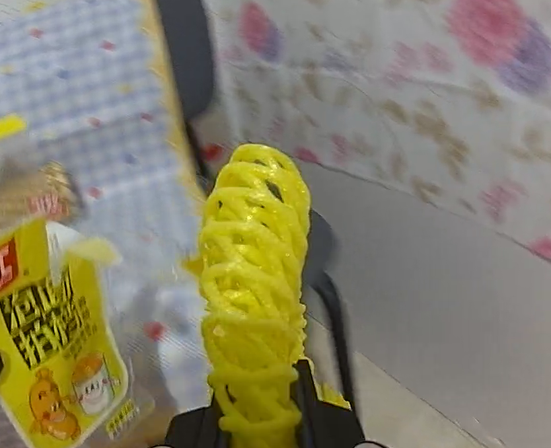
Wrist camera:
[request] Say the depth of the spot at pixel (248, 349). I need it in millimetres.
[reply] 86
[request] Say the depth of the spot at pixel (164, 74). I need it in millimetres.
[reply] 588
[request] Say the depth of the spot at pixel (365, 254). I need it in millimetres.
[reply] 747
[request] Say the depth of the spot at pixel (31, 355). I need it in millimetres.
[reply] 159
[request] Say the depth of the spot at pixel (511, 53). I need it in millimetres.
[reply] 391
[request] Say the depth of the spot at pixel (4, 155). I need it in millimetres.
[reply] 132
